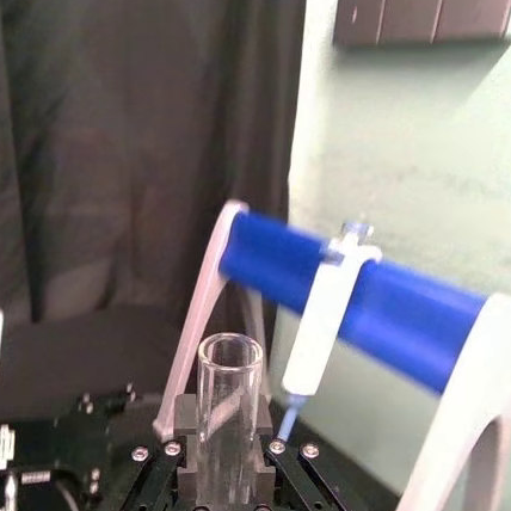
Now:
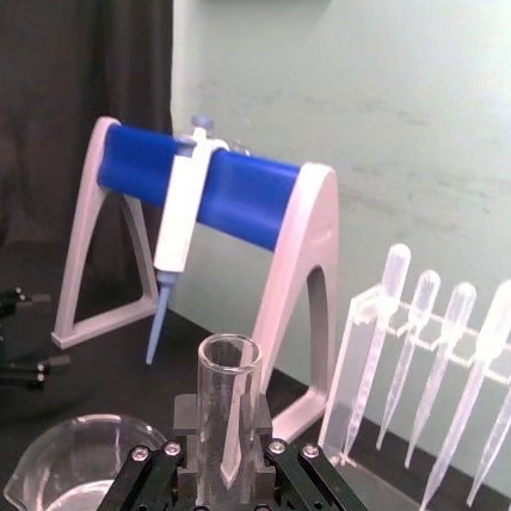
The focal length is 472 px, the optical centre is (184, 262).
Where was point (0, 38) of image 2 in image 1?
[127, 109]
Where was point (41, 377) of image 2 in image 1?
hidden
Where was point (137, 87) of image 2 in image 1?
[257, 157]
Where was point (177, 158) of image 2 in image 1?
[322, 266]
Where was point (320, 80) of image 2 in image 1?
[467, 159]
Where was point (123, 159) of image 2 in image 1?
[250, 250]
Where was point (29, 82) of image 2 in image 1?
[150, 150]
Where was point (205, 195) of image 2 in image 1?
[350, 309]
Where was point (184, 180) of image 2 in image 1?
[327, 291]
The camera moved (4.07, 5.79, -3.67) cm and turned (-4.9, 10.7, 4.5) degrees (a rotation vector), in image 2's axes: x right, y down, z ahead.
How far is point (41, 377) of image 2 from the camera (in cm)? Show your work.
Same point in image 1: hidden, so can't triangulate
Depth by eye ≈ 41.0 cm
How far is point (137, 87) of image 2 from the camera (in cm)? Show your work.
Same point in image 1: (257, 157)
Lens distortion: small
Corrected for the turn = (257, 157) rotated by (4.9, -10.7, -4.5) degrees = (159, 113)
Disparity in y = 113 - 87 = 26 px
Pixels from centre = 113 - 262 = -149 px
Depth = (focal length · move down - pixels from centre · move ahead) / disparity = (472 · 5.79 - (-149) · (-3.67)) / 26 = (2732.88 - 546.83) / 26 = 2186.05 / 26 = 84.1 cm
